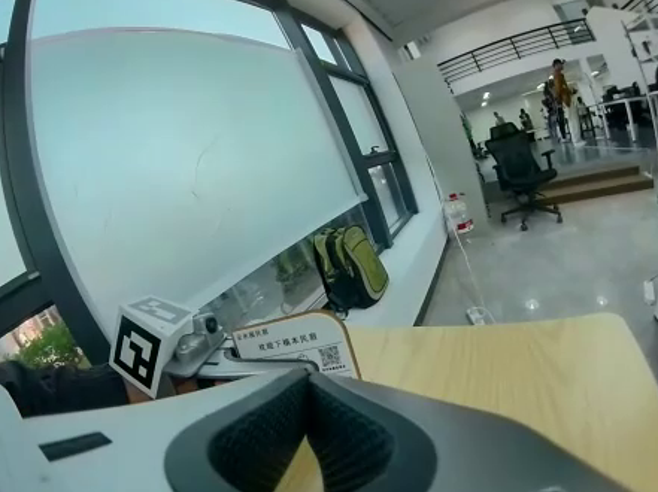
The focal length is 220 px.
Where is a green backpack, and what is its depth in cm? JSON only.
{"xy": [351, 264], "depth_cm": 98.7}
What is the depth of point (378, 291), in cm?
101.9
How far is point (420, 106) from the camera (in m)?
1.78
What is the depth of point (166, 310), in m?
0.20
